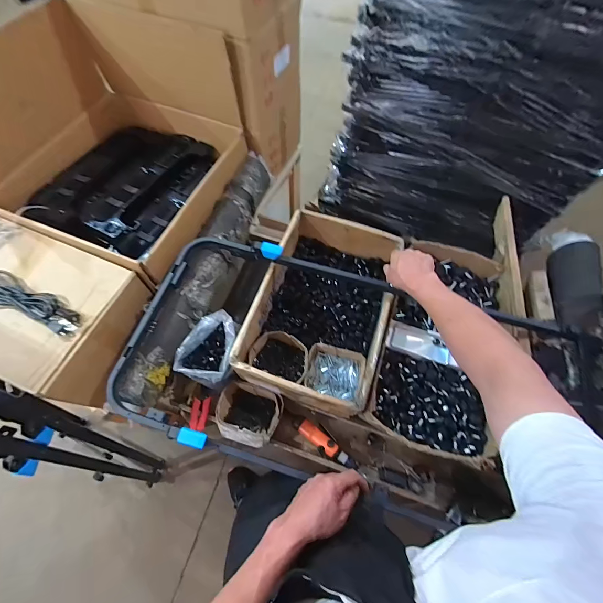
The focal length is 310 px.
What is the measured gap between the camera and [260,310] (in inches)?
33.95

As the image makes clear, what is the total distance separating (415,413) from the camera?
0.797m

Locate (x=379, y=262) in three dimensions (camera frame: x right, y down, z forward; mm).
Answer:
(253, -127, 992)

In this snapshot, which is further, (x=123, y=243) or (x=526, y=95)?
(x=526, y=95)

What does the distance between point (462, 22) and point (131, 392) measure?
1482mm

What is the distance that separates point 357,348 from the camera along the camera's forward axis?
0.890 m

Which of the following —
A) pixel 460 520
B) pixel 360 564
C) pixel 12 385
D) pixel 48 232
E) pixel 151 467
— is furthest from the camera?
pixel 151 467

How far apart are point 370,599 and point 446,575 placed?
0.088 meters

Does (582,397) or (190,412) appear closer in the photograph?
(582,397)

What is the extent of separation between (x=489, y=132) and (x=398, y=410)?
111.5cm

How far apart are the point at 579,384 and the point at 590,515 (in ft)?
2.051

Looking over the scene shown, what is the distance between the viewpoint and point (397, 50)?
44.65 inches

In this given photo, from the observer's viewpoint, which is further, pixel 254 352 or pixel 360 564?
pixel 254 352

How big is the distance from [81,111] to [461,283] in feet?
4.459

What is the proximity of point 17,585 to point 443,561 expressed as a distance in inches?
79.65

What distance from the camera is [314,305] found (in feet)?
3.168

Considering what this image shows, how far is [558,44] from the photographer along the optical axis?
94.7 cm

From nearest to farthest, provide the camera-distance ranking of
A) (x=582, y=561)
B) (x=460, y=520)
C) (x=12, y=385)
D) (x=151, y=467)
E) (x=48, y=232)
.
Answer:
(x=582, y=561) < (x=12, y=385) < (x=460, y=520) < (x=48, y=232) < (x=151, y=467)

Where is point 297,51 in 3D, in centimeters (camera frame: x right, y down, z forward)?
(-1.5, -83.1, 101.6)

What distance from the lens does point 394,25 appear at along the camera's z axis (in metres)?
1.077

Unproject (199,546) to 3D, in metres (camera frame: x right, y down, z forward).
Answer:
(-0.427, 1.025, 1.279)

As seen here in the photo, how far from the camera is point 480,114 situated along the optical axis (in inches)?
45.22

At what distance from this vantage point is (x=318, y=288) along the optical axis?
100.9cm
